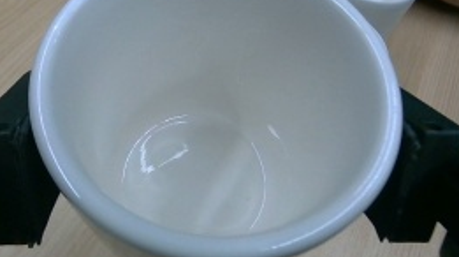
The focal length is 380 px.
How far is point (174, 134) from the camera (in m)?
0.127
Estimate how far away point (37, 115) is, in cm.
7.6
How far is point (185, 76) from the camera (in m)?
0.121
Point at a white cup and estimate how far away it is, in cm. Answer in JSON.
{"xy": [215, 108], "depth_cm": 12.7}
